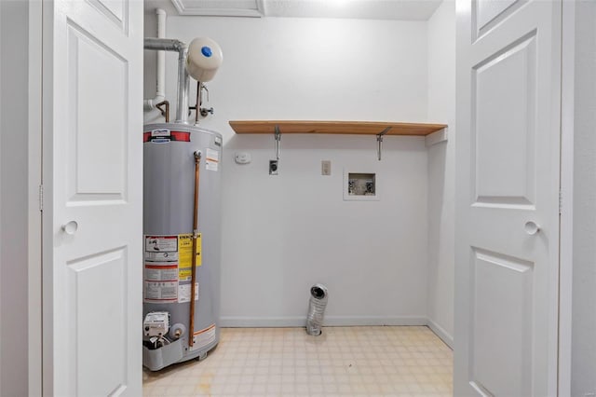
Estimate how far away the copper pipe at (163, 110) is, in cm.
202.0
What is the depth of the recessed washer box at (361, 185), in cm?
216.2
